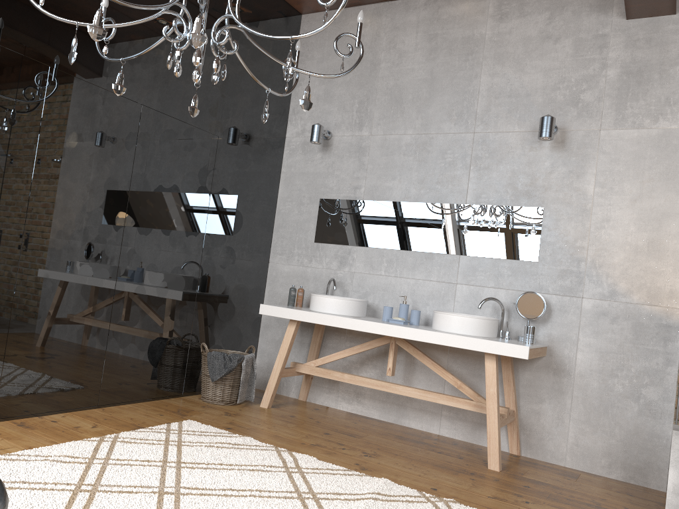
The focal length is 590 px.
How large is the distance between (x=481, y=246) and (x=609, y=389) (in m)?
1.25

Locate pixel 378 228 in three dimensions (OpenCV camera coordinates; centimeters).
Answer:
(31, -21, 468)

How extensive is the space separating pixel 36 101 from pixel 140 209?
94 cm

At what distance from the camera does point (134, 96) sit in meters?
3.83

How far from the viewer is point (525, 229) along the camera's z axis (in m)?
4.10

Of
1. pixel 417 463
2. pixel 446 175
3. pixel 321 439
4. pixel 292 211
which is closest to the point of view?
pixel 417 463

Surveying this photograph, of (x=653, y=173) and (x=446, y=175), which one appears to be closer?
(x=653, y=173)

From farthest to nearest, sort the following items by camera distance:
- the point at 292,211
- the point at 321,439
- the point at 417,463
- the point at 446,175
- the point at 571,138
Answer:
the point at 292,211
the point at 446,175
the point at 571,138
the point at 321,439
the point at 417,463

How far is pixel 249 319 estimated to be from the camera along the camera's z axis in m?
5.03

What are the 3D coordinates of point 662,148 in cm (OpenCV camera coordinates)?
(205, -68, 373)

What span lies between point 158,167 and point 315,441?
2.11 meters

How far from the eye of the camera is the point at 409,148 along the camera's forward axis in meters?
4.63

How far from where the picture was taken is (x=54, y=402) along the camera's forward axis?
11.5ft

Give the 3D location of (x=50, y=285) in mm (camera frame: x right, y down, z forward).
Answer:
(-1687, 180, 3427)

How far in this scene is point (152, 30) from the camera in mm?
3909

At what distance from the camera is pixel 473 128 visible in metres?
4.38

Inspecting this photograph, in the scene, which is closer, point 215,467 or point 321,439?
point 215,467

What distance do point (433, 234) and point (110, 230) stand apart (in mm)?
2277

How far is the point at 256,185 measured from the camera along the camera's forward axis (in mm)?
4960

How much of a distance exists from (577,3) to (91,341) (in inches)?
156

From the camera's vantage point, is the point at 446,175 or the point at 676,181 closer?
the point at 676,181

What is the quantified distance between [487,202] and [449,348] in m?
1.10

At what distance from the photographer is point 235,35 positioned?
15.1ft
